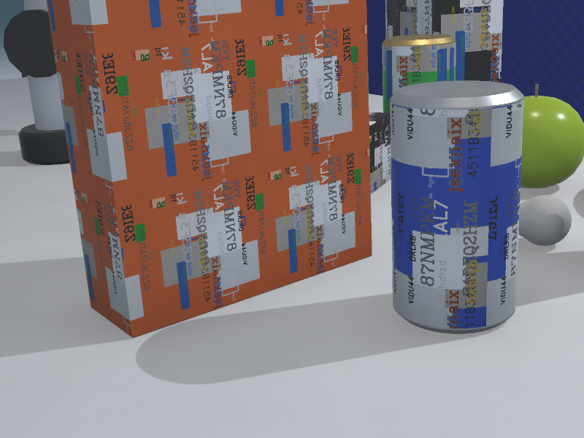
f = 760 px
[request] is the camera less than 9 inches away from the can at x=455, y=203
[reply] no
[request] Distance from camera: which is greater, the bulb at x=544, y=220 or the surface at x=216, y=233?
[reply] the bulb at x=544, y=220
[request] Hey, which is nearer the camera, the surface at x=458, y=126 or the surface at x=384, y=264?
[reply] the surface at x=458, y=126
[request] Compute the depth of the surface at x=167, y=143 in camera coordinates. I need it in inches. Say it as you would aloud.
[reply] sixteen inches
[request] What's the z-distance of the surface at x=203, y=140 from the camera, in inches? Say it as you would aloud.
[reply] sixteen inches
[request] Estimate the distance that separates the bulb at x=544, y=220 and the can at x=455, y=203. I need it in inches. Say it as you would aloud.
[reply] six inches
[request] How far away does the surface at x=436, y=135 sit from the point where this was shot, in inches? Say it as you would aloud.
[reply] fourteen inches
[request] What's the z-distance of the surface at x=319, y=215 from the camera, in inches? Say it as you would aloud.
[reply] eighteen inches
